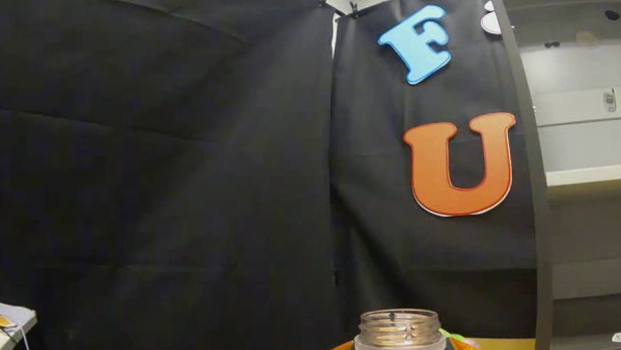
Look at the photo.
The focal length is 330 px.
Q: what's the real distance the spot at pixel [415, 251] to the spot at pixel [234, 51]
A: About 79.3 centimetres
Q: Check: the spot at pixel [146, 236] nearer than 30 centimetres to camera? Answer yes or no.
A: No
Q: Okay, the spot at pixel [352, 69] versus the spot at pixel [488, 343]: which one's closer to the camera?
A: The spot at pixel [488, 343]
